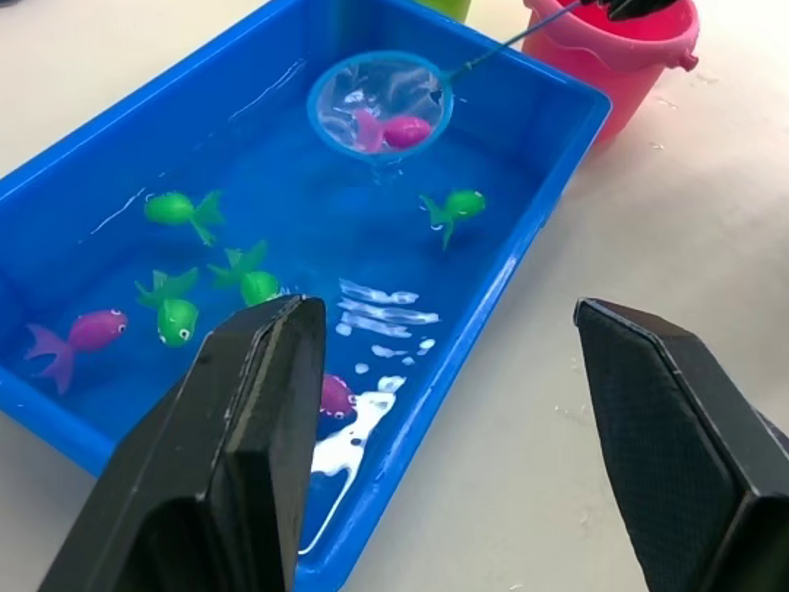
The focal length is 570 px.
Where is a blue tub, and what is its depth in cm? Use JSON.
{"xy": [420, 301], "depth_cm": 28.7}
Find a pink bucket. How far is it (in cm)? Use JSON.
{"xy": [621, 57], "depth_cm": 33.1}
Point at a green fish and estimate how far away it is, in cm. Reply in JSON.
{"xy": [177, 316], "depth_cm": 25.1}
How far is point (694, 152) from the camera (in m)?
0.440
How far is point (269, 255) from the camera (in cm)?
28.9
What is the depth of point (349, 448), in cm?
24.0
